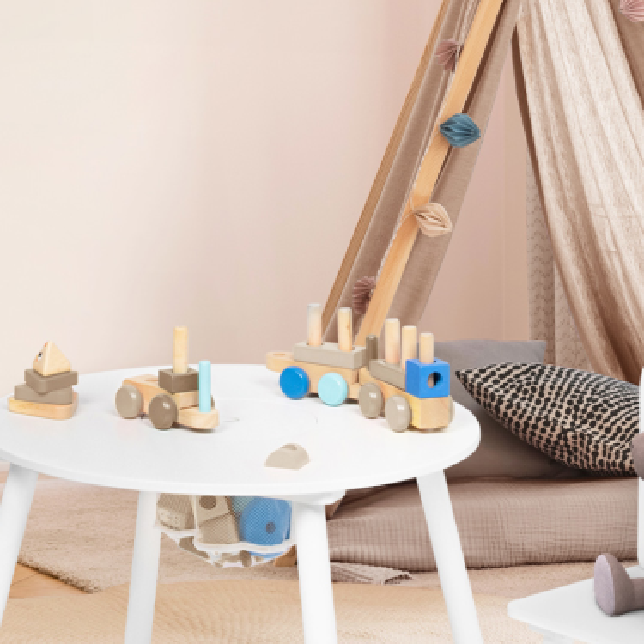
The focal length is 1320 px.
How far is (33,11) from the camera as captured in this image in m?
3.54

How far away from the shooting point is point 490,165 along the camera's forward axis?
412cm

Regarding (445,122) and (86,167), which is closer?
(445,122)

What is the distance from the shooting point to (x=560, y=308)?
11.6 feet

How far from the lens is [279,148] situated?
3.82m

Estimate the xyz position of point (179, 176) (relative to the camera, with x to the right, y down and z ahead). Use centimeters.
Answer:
(-40, -41, 372)

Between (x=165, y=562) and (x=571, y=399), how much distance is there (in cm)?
89

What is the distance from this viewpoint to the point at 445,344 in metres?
3.06

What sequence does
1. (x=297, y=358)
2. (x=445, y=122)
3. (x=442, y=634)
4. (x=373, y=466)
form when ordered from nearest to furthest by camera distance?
1. (x=373, y=466)
2. (x=297, y=358)
3. (x=442, y=634)
4. (x=445, y=122)

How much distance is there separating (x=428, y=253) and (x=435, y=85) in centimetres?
50

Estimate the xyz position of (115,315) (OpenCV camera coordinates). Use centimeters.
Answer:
(-58, -2, 368)

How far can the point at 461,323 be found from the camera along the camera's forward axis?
412 cm

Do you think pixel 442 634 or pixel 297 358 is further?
pixel 442 634

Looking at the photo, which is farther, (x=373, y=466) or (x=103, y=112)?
(x=103, y=112)

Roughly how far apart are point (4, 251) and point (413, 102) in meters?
1.21

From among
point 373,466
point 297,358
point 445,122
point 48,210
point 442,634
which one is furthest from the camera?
point 48,210

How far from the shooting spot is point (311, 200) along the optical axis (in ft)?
12.7

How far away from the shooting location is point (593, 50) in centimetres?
290

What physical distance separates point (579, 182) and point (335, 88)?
3.61ft

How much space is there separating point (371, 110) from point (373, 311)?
1.44 m

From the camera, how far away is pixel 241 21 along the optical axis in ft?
12.3

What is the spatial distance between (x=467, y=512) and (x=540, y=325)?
3.81 ft

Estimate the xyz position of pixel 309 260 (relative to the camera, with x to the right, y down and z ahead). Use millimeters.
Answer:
(-36, -181, 3879)
